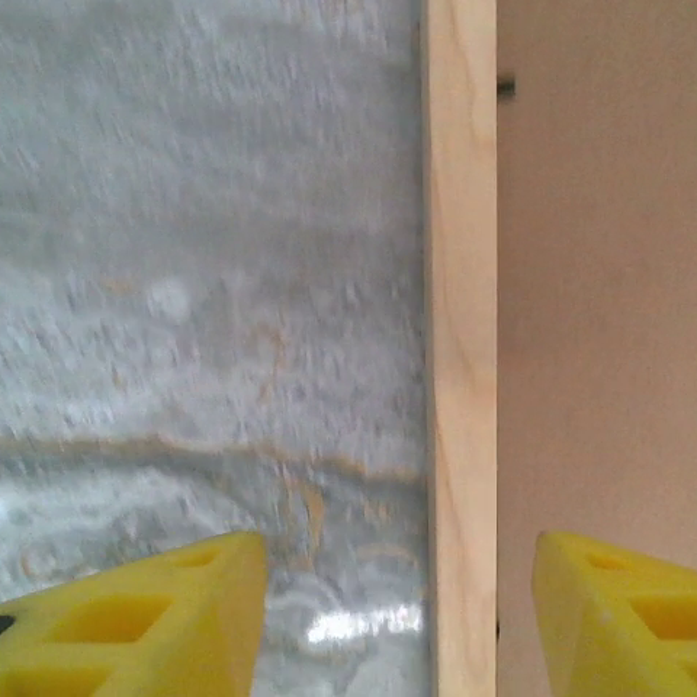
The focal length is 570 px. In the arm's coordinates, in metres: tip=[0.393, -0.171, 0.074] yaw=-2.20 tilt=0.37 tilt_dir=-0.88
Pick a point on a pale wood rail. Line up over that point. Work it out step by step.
Pale wood rail: at (459, 292)
Spot straight below the gripper: (378, 462)
Gap right in the picture ≈ 0.017 m
Gap up in the picture ≈ 0.045 m
Picture right, in the arm's axes = (cos(yaw), sin(yaw)) = (cos(-2.20), sin(-2.20)) = (-0.589, -0.808)
Picture up, in the arm's axes = (-sin(yaw), cos(yaw)) = (0.808, -0.589)
Move = gap right × picture right + gap up × picture up = 0.017 × (-0.589, -0.808) + 0.045 × (0.808, -0.589) = (0.026, -0.040) m
Target = tip + move = (0.393, -0.171) + (0.026, -0.040) = (0.419, -0.211) m
Distance to move = √(0.026² + (-0.040)²) = 0.048 m
Lined up already (within 0.02 m)? 0.048 ≥ 0.02, so no
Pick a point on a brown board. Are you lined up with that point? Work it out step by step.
Brown board: at (675, 292)
Spot straight below the gripper: (378, 462)
Gap right in the picture ≈ 0.079 m
Gap up in the picture ≈ 0.045 m
Picture right, in the arm's axes = (cos(yaw), sin(yaw)) = (cos(-2.20), sin(-2.20)) = (-0.589, -0.808)
Picture up, in the arm's axes = (-sin(yaw), cos(yaw)) = (0.808, -0.589)
Move = gap right × picture right + gap up × picture up = 0.079 × (-0.589, -0.808) + 0.045 × (0.808, -0.589) = (-0.010, -0.090) m
Target = tip + move = (0.393, -0.171) + (-0.010, -0.090) = (0.383, -0.261) m
Distance to move = √((-0.010)² + (-0.090)²) = 0.091 m
Lined up (within 0.02 m)? 0.091 ≥ 0.02, so no
